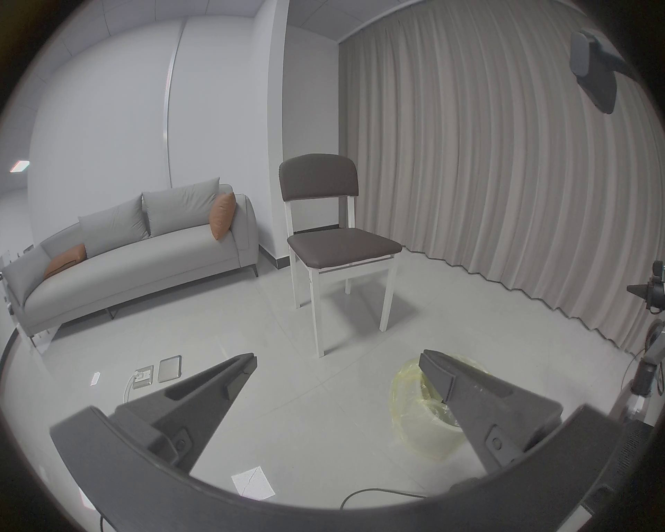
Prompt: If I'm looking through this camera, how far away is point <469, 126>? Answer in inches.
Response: 37.8 inches, roughly.

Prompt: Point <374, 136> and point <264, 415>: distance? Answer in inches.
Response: Close to 94.7 inches.

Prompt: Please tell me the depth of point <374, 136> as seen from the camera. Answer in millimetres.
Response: 1700 millimetres.

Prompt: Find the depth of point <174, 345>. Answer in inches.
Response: The camera is 27.1 inches from point <174, 345>.

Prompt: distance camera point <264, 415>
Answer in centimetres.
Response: I'd estimate 47.7 centimetres.

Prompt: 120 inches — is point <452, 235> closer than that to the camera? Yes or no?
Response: Yes.

